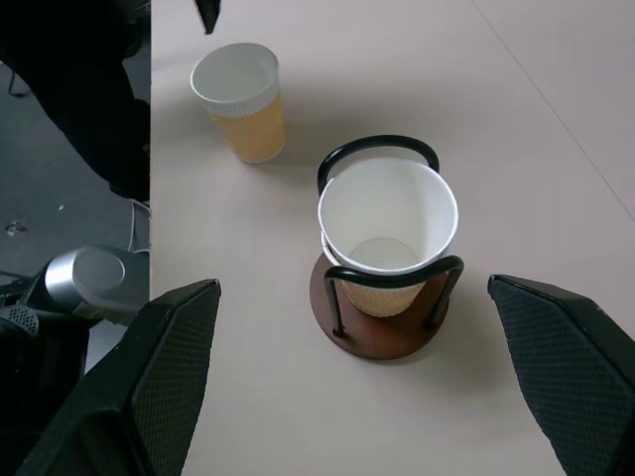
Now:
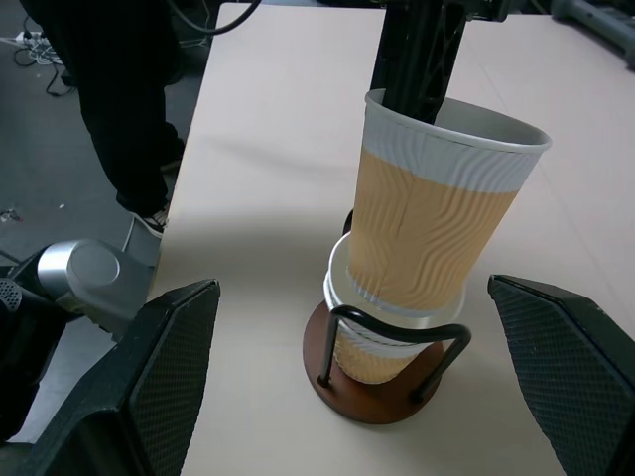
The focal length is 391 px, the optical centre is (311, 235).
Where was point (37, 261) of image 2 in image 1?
[43, 279]
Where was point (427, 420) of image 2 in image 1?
[442, 345]
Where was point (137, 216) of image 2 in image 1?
[136, 201]
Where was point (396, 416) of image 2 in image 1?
[411, 348]
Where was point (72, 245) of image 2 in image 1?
[72, 256]
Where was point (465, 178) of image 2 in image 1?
moved
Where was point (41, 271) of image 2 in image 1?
[50, 288]
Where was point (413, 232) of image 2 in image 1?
moved
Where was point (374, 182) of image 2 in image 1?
moved
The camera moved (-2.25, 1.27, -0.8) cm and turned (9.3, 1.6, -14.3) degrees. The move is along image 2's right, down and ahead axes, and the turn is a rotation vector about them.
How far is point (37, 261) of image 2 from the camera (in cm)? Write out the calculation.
Same point in image 1: (43, 279)
Lens distortion: small
Corrected for the turn = (43, 279) rotated by (-9.3, -1.6, 14.3) degrees = (11, 273)
Parallax in x = 11 - 37 = -26 px
Pixels from centre = 11 - 311 = -300 px
Depth = (focal length * move right - pixels from centre * move ahead) / parallax = (391 * (-2.25) - (-300) * (-0.8)) / (-26) = (-879.75 - 240) / (-26) = -1119.75 / (-26) = 43.1 cm
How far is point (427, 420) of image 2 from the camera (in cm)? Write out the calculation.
Same point in image 1: (442, 345)
Lens distortion: small
Corrected for the turn = (442, 345) rotated by (-9.3, -1.6, 14.3) degrees = (397, 446)
Parallax in x = 397 - 427 = -30 px
Pixels from centre = 397 - 311 = 86 px
Depth = (focal length * move right - pixels from centre * move ahead) / parallax = (391 * (-2.25) - 86 * (-0.8)) / (-30) = (-879.75 - (-68.8)) / (-30) = -810.95 / (-30) = 27.0 cm
